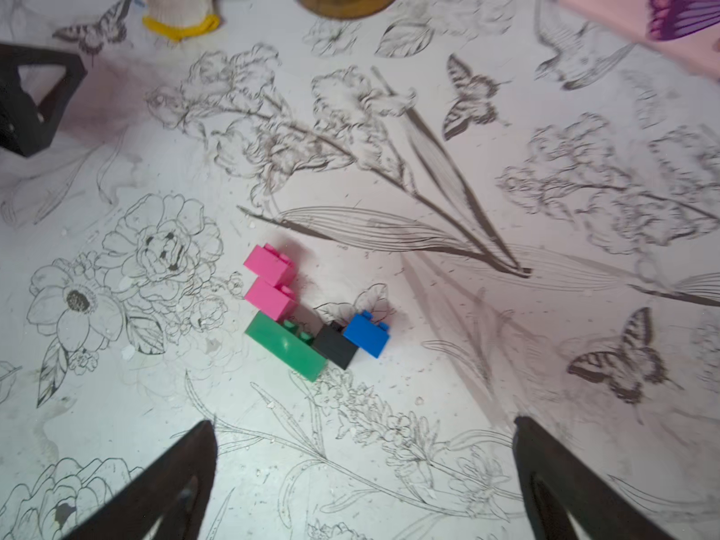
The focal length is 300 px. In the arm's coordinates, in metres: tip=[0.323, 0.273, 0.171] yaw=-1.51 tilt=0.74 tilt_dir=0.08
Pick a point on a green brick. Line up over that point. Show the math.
Green brick: pixel (277, 336)
Spot straight below the gripper: (369, 388)
Gap right in the image ≈ -0.069 m
Gap up in the image ≈ 0.036 m
Image right, in the arm's axes = (cos(yaw), sin(yaw)) = (cos(-1.51), sin(-1.51)) = (0.061, -0.998)
Image up, in the arm's axes = (-sin(yaw), cos(yaw)) = (0.998, 0.061)
Move = gap right × image right + gap up × image up = -0.069 × (0.061, -0.998) + 0.036 × (0.998, 0.061) = (0.032, 0.071) m
New position = tip + move = (0.323, 0.273) + (0.032, 0.071) = (0.355, 0.344) m
Distance to move = √(0.032² + 0.071²) = 0.078 m
Lined up before moving (within 0.02 m)? 0.078 ≥ 0.02, so no
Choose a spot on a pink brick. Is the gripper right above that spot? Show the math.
Pink brick: pixel (271, 265)
Spot straight below the gripper: (369, 388)
Gap right in the image ≈ -0.077 m
Gap up in the image ≈ 0.088 m
Image right, in the arm's axes = (cos(yaw), sin(yaw)) = (cos(-1.51), sin(-1.51)) = (0.061, -0.998)
Image up, in the arm's axes = (-sin(yaw), cos(yaw)) = (0.998, 0.061)
Move = gap right × image right + gap up × image up = -0.077 × (0.061, -0.998) + 0.088 × (0.998, 0.061) = (0.083, 0.082) m
New position = tip + move = (0.323, 0.273) + (0.083, 0.082) = (0.406, 0.355) m
Distance to move = √(0.083² + 0.082²) = 0.117 m
Lined up (within 0.02 m)? 0.117 ≥ 0.02, so no
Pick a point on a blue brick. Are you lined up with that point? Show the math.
Blue brick: pixel (367, 334)
Spot straight below the gripper: (369, 388)
Gap right in the image ≈ -0.001 m
Gap up in the image ≈ 0.038 m
Image right, in the arm's axes = (cos(yaw), sin(yaw)) = (cos(-1.51), sin(-1.51)) = (0.061, -0.998)
Image up, in the arm's axes = (-sin(yaw), cos(yaw)) = (0.998, 0.061)
Move = gap right × image right + gap up × image up = -0.001 × (0.061, -0.998) + 0.038 × (0.998, 0.061) = (0.038, 0.003) m
New position = tip + move = (0.323, 0.273) + (0.038, 0.003) = (0.361, 0.276) m
Distance to move = √(0.038² + 0.003²) = 0.038 m
Lined up (within 0.02 m)? 0.038 ≥ 0.02, so no
